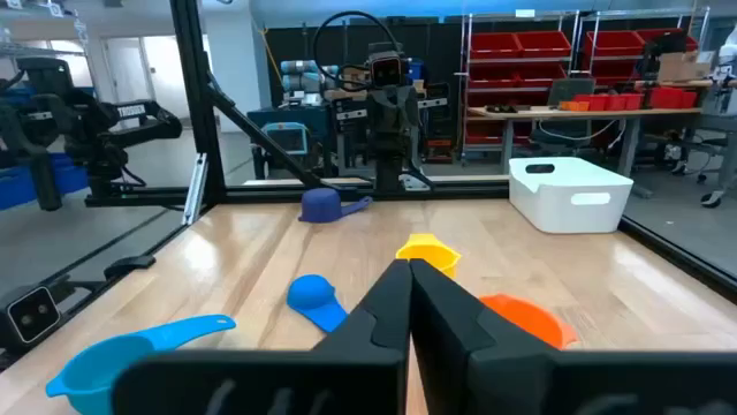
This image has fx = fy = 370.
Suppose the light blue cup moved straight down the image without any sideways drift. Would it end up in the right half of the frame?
no
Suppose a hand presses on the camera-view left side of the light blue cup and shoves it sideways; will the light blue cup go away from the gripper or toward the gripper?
toward the gripper
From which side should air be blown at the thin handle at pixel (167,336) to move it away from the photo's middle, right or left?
right
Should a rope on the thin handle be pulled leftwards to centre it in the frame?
no
